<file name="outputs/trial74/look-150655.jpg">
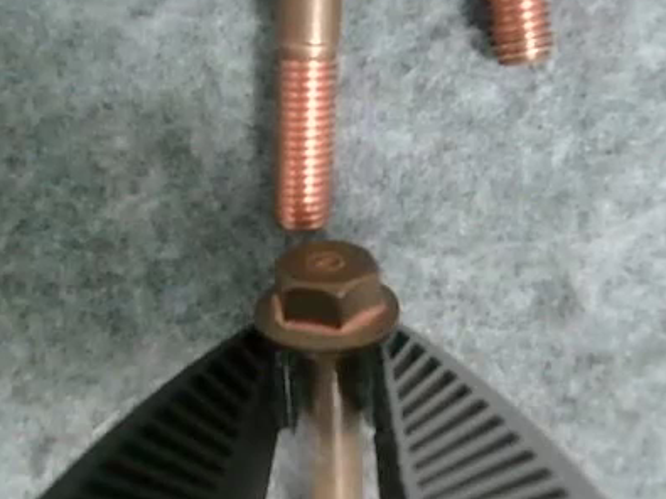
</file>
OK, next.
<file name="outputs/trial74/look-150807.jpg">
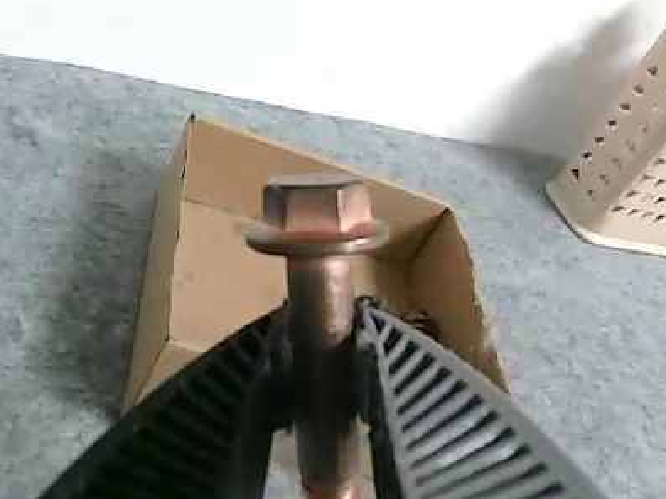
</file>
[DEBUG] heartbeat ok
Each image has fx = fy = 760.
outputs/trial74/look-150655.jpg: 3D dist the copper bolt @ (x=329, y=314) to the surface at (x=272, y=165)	3.1 cm.
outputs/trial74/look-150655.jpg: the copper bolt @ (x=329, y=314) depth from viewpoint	10.8 cm.
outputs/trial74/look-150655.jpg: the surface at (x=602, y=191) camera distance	12.4 cm.
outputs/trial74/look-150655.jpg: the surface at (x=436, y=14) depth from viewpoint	12.0 cm.
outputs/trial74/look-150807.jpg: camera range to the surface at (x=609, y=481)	39.4 cm.
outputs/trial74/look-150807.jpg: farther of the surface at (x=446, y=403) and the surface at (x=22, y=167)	The surface at (x=22, y=167).
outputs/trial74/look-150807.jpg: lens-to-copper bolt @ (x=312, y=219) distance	10.7 cm.
